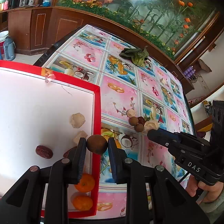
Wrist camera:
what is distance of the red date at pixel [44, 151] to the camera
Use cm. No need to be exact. The depth is 12 cm.
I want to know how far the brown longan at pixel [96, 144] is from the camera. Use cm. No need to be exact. 11 cm, roughly.
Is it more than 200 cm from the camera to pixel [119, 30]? no
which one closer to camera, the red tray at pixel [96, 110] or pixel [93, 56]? Looks like the red tray at pixel [96, 110].
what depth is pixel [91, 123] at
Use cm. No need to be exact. Looks like 21 cm.
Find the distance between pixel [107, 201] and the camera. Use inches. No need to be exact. About 6 in from the camera.
